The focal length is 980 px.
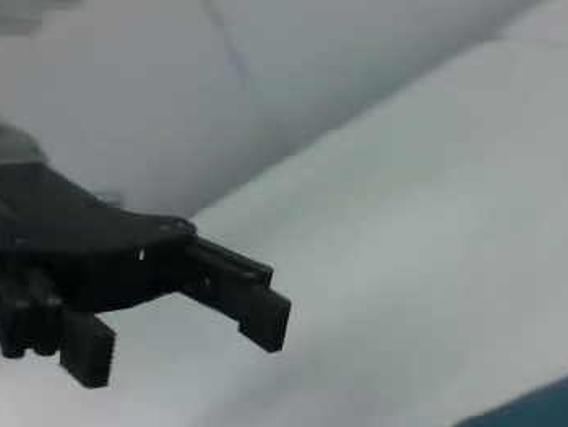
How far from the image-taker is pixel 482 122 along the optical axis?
0.753 meters

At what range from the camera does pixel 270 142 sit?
37.95 inches

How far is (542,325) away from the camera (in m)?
0.497

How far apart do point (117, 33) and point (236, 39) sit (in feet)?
0.366

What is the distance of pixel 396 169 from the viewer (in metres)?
0.756

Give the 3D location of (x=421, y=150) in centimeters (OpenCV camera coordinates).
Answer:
(10.5, -4.9, 76.5)

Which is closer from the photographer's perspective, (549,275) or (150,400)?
(549,275)

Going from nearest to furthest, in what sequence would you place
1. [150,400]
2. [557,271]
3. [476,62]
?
[557,271] → [150,400] → [476,62]

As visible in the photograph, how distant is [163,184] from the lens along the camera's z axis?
0.948m

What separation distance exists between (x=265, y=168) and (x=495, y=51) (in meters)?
0.243

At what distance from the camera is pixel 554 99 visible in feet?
2.383

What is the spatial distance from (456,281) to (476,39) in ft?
1.530

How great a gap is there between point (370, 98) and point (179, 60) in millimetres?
194

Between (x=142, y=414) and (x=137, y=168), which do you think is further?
(x=137, y=168)

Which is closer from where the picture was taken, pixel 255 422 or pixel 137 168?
pixel 255 422

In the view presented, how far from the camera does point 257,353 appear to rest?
0.616m

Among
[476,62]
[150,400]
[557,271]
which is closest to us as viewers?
[557,271]

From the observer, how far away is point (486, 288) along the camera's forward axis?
0.550 metres

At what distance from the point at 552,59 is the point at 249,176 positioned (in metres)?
0.313

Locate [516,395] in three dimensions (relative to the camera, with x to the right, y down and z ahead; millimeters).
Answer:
(107, 84, 460)

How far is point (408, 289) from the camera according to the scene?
0.589m

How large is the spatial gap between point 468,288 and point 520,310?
0.154 ft

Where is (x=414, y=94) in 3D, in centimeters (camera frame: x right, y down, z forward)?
(11.5, -10.5, 87.9)
